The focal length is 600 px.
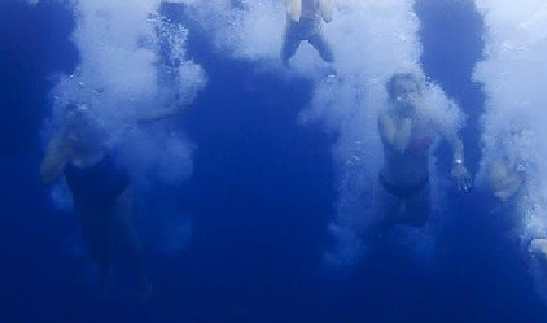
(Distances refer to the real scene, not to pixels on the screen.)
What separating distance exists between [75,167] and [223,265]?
1267 centimetres

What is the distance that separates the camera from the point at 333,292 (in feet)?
77.9

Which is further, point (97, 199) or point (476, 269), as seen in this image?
point (476, 269)

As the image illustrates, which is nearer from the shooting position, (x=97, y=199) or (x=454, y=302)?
(x=97, y=199)

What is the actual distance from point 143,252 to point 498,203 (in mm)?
13189

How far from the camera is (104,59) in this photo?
3691 cm

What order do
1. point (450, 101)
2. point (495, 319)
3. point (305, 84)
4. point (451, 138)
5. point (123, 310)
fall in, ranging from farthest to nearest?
point (305, 84)
point (450, 101)
point (123, 310)
point (495, 319)
point (451, 138)

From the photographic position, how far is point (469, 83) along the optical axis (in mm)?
29145

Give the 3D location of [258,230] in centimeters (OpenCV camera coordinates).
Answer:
(-59, 302, 2699)

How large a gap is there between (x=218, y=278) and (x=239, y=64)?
622 inches

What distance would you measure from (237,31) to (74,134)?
60.7 ft

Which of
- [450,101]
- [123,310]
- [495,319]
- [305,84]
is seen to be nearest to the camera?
[495,319]

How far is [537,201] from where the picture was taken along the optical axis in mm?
20484

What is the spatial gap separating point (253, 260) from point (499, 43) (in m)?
14.8

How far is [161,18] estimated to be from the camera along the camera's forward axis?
30.4 m

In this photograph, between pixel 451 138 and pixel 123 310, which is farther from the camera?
pixel 123 310

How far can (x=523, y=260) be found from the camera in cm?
2167

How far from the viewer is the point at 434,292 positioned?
71.3 ft

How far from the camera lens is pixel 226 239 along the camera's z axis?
1039 inches

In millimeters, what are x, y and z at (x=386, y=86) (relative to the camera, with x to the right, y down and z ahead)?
(2376, -1572, 12253)

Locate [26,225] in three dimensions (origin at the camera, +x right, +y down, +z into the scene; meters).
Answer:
(-12.99, 3.32, 34.14)

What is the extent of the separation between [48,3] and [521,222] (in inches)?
798

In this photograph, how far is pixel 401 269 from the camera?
2291cm
